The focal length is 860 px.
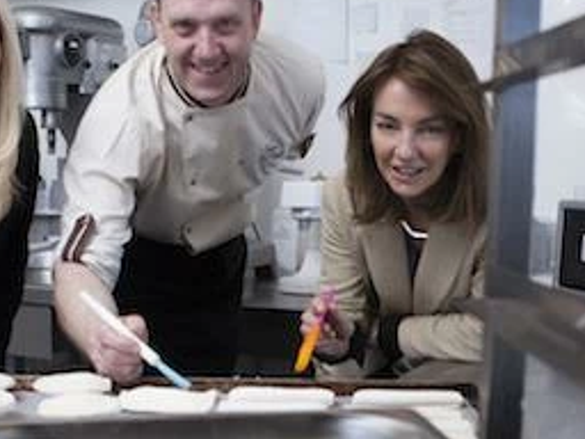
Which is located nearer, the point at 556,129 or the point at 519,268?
the point at 519,268

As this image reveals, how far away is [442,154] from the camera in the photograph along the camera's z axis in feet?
5.73

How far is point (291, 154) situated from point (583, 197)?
850mm

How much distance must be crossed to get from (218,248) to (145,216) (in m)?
0.23

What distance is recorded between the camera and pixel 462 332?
1659 millimetres

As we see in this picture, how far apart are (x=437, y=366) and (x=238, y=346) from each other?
89 cm

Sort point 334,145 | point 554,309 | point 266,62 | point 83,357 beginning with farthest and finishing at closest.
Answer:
point 334,145
point 266,62
point 83,357
point 554,309

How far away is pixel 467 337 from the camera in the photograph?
64.9 inches

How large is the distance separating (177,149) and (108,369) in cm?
64

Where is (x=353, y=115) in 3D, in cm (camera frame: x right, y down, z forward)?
(12, -22, 183)

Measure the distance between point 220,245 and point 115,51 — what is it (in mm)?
909

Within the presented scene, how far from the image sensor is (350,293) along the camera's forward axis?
6.18 ft

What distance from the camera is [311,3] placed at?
116 inches

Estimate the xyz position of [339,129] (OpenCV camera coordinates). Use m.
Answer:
(0.16, -0.31, 2.99)

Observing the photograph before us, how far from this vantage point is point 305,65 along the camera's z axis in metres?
2.35

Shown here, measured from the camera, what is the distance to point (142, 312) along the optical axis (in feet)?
7.15

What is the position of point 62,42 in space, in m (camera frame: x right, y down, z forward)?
(-0.66, -0.51, 2.47)

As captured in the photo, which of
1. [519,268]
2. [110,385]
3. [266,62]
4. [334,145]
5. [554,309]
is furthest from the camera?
[334,145]

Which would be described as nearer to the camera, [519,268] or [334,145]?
[519,268]

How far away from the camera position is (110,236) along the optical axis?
1.77 meters

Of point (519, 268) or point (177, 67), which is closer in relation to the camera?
point (519, 268)

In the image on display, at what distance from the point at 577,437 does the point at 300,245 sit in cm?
159

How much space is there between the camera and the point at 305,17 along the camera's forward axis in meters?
2.96
